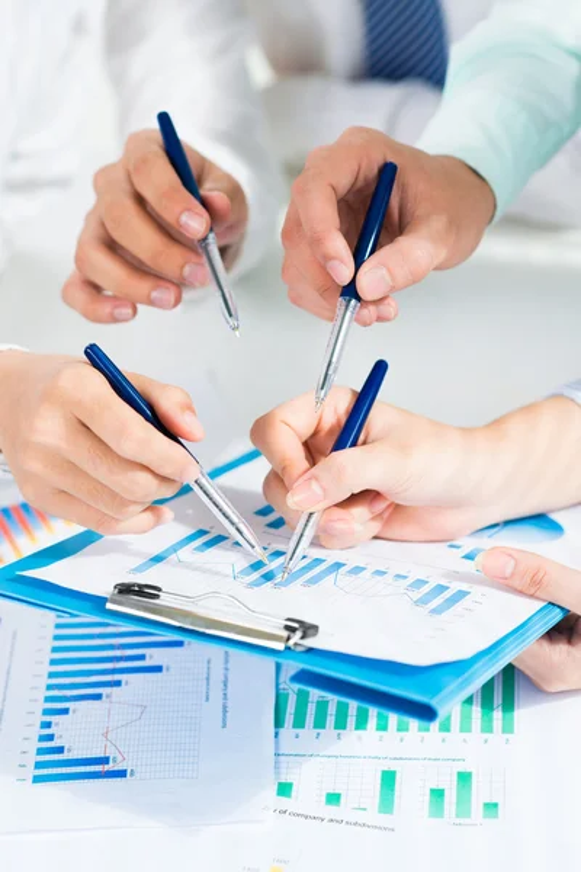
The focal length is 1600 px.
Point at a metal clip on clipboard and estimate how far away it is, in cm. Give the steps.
Position in the image: (208, 621)
Opposite edges: (111, 595), (313, 637)
Size in pixels = sqrt((313 - 111)**2 + (637 - 595)**2) = 206 px
Real size ~ 10.1 cm
Depth = focal length * real size / size in pixels = 1600 * 10.1 / 206 = 78.4 cm
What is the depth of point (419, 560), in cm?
86.1
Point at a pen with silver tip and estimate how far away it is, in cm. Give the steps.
Position in the image: (350, 289)
Opposite edges: (318, 409), (391, 162)
Size in pixels = sqrt((391 - 318)**2 + (409 - 162)**2) = 258 px
Real size ~ 14.7 cm
Depth = focal length * real size / size in pixels = 1600 * 14.7 / 258 = 91.2 cm
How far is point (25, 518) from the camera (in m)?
1.01
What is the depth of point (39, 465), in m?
0.86
